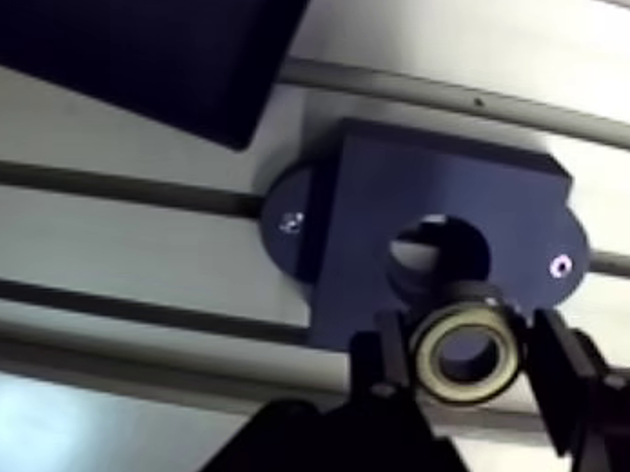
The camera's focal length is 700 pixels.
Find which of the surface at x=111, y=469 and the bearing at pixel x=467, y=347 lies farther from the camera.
The farther one is the surface at x=111, y=469.
